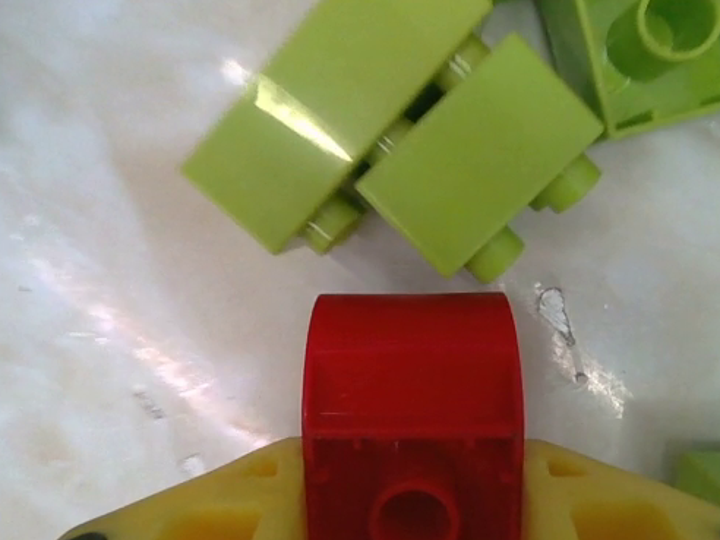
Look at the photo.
1. Give me the depth of pixel (x=114, y=129). (Unit: millimeters)
117
2. what is distance of pixel (x=477, y=362) to the camera
(Unit: millimeters)
83
3. Give the depth of pixel (x=250, y=417) relative to the camera. (Unit: millimeters)
121
